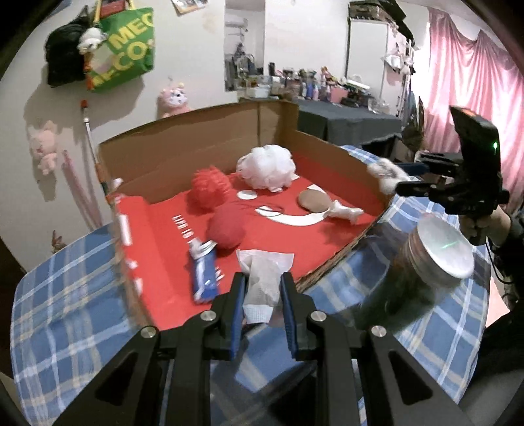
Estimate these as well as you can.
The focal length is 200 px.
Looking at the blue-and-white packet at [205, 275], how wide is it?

About 2.8 centimetres

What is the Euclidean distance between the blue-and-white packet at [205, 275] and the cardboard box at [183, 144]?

About 21.5 centimetres

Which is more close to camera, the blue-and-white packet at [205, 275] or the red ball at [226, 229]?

The blue-and-white packet

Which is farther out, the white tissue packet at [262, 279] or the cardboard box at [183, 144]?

The cardboard box

